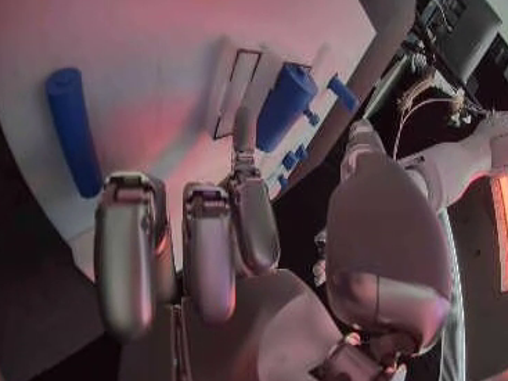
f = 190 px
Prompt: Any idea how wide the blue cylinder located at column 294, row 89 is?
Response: 0.026 metres

